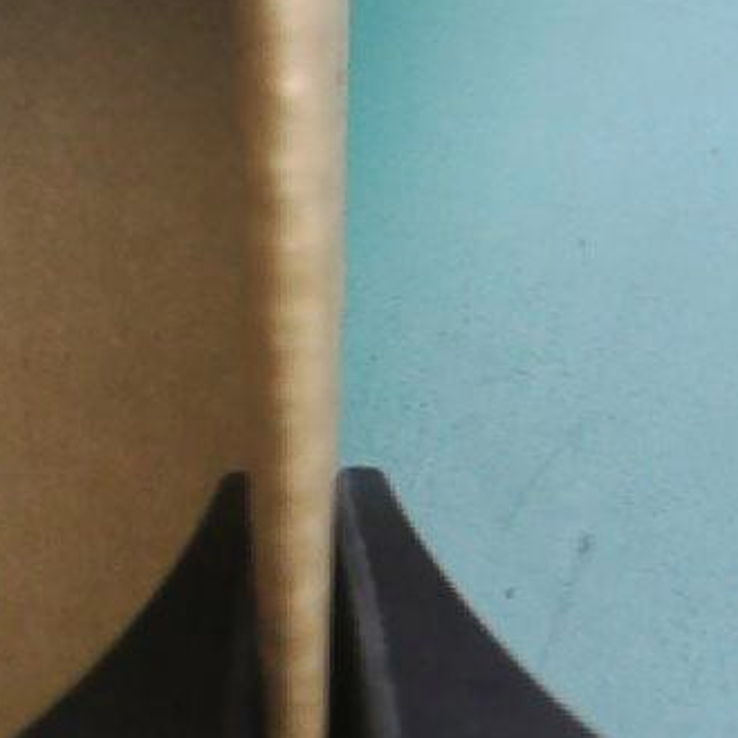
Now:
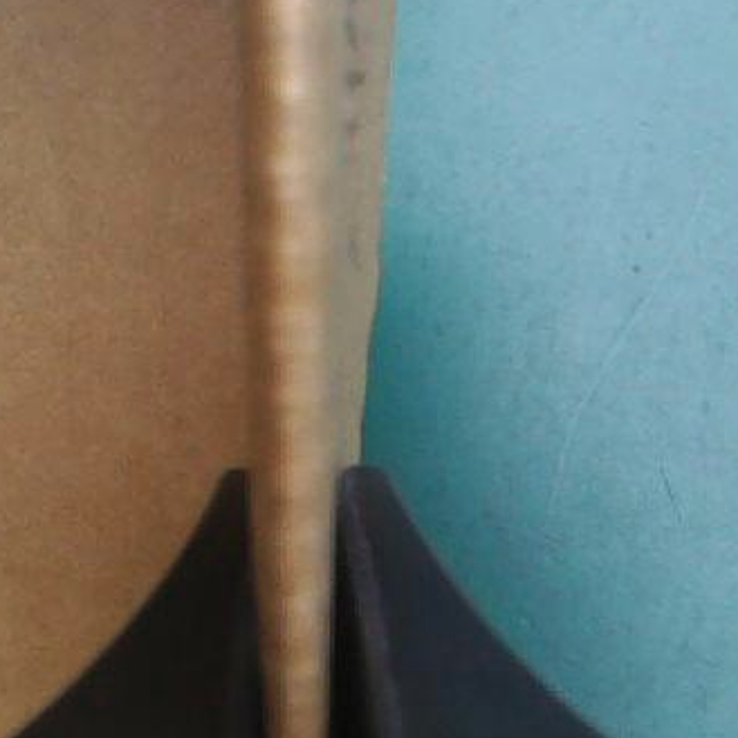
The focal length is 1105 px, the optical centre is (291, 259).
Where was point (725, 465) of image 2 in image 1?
[389, 468]
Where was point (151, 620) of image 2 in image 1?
on the gripper
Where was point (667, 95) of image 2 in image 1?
[407, 275]
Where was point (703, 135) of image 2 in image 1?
[420, 299]
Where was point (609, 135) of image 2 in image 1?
[372, 289]
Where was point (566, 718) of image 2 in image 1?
on the gripper
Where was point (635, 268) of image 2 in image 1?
[368, 358]
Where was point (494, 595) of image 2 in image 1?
hidden
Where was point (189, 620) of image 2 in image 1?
on the gripper
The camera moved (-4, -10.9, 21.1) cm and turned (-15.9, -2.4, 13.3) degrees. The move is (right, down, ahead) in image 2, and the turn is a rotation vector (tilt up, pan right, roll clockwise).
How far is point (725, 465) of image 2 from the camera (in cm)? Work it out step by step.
Same point in image 1: (389, 468)
Lens distortion: small
With the camera's turn undone = (389, 468) rotated by (15.9, 2.4, -13.3) degrees = (444, 128)
Shift in y = 128 − 465 = -337 px
Pixels from centre = 128 − 259 = -131 px
Depth = (focal length × move down − pixels from centre × move ahead) ÷ shift = (1105 × (-10.9) − (-131) × 21.1) ÷ (-337) = (-12044.5 − (-2764.1)) ÷ (-337) = -9280.4 ÷ (-337) = 27.5 cm
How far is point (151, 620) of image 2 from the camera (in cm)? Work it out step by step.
Same point in image 1: it moves with the camera, so can't triangulate
Estimated depth ≈ 8.8 cm
